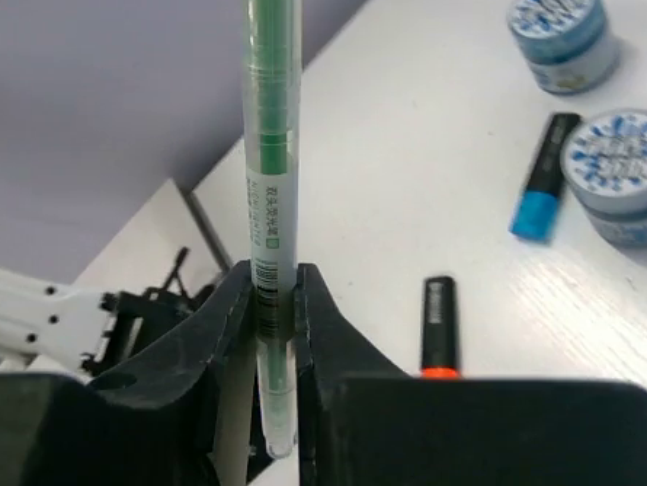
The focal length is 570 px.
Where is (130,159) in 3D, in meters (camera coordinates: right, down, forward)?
(-0.238, -0.103, 0.688)

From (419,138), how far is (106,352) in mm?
325

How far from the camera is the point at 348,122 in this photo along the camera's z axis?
591mm

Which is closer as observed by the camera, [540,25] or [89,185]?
[540,25]

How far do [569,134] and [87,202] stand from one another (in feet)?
1.802

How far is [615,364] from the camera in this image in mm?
367

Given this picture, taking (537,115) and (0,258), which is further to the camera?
(0,258)

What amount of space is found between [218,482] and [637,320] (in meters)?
0.354

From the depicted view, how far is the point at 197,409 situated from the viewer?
69 mm

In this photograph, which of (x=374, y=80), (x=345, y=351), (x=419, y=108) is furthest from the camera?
(x=374, y=80)

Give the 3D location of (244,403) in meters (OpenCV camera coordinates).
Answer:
(-0.016, 0.033, 0.118)

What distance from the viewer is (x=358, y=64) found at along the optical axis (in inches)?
24.34

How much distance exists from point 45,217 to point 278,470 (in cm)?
43.0

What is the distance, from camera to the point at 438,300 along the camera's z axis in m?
0.438

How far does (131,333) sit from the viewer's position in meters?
0.430

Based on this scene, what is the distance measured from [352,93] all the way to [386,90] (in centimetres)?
4.3

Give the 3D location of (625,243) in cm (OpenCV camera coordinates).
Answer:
(19.9, 0.0, 38.4)

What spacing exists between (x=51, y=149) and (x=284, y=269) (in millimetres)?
609

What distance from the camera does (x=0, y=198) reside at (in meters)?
0.643

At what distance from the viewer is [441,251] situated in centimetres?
46.9

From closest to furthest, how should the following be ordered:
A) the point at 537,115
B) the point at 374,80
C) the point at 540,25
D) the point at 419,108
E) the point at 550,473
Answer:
the point at 550,473 < the point at 540,25 < the point at 537,115 < the point at 419,108 < the point at 374,80

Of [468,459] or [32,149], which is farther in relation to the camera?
[32,149]

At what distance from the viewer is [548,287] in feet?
1.341
